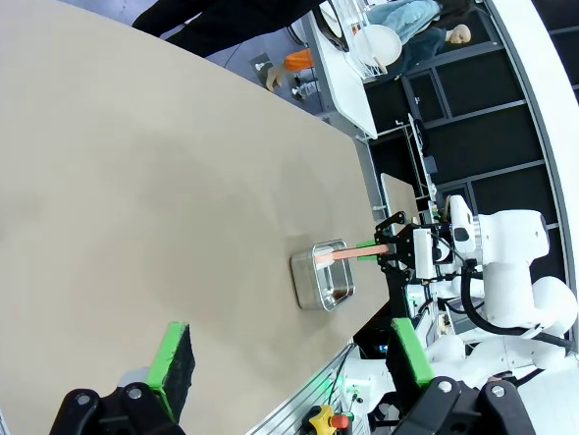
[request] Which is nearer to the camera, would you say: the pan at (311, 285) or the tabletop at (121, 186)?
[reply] the tabletop
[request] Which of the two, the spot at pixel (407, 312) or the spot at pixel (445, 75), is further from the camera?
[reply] the spot at pixel (445, 75)
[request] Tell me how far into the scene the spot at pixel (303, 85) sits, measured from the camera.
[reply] about 9.9 feet
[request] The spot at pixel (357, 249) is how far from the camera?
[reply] about 2.2 feet
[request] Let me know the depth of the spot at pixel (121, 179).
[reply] about 1.2 feet
